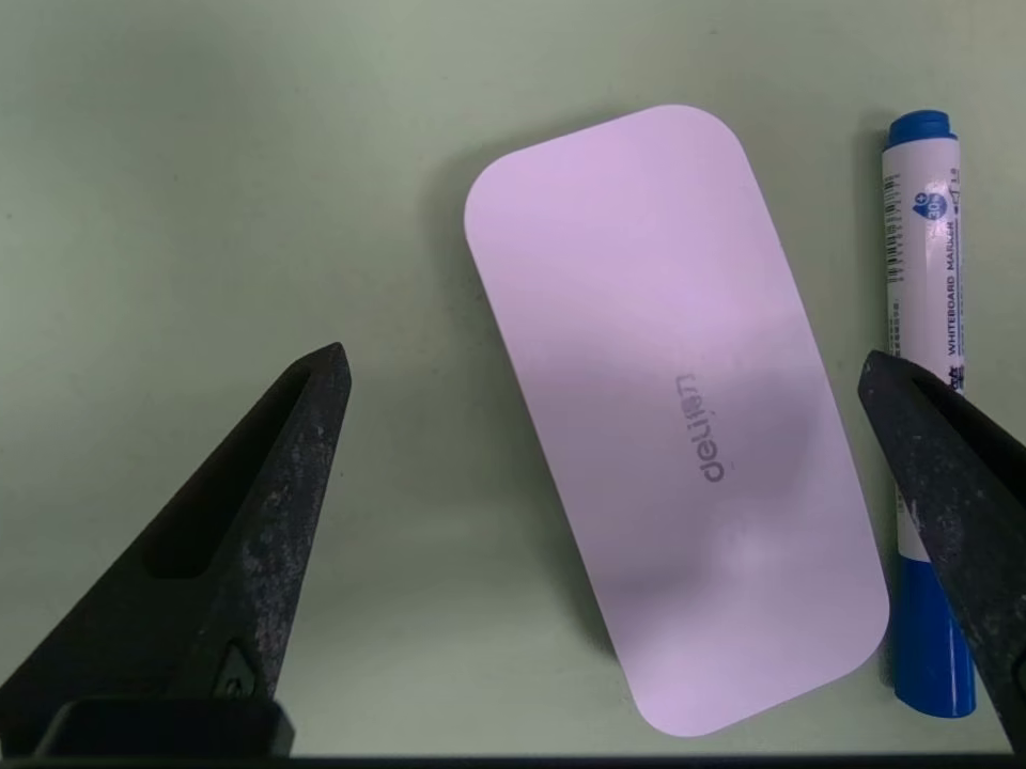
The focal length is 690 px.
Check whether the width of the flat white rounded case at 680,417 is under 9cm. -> Yes.
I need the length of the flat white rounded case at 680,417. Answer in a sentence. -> I'd say 13.0cm.
